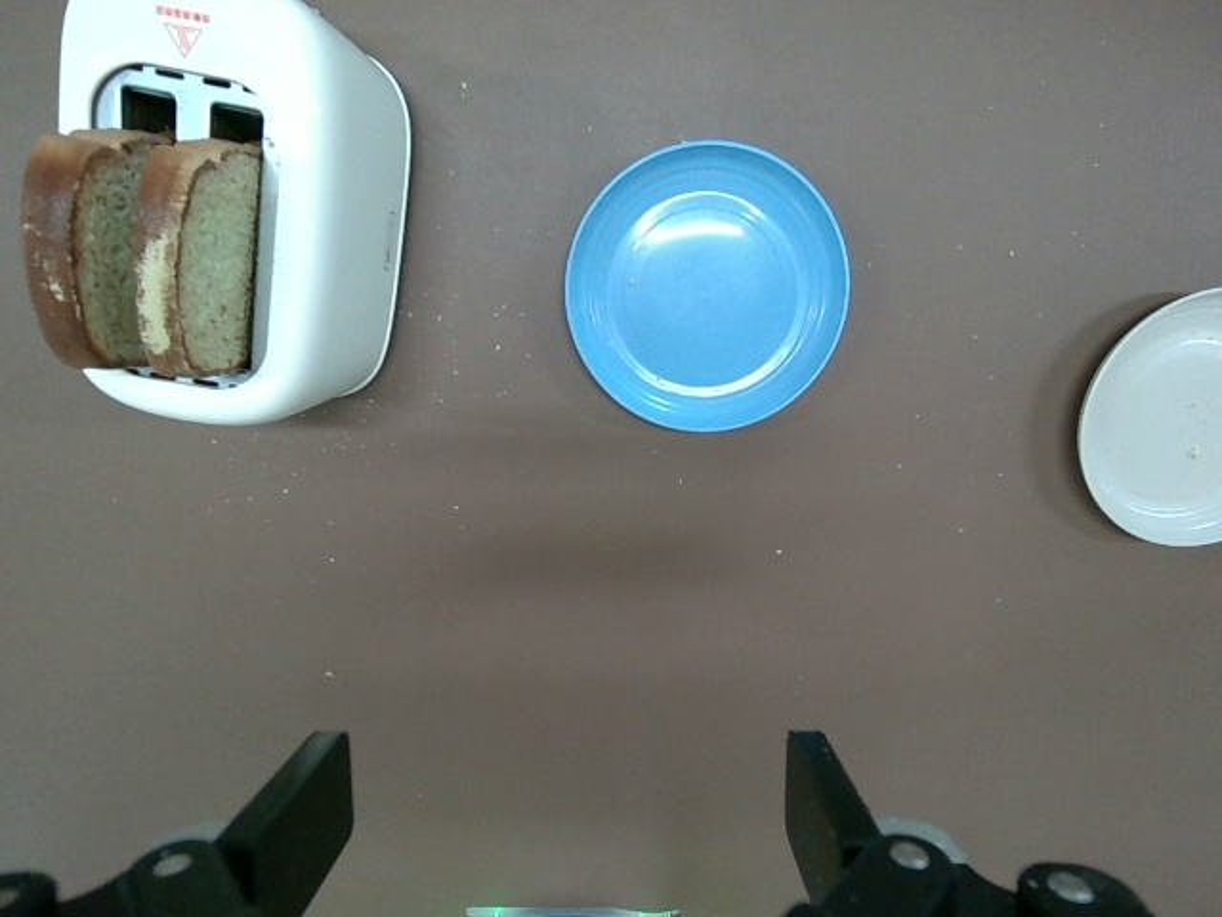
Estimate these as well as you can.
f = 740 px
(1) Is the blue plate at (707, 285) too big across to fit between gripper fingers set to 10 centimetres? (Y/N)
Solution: Y
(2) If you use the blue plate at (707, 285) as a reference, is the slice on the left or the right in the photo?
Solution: left
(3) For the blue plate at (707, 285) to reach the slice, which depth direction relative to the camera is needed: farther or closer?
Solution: closer
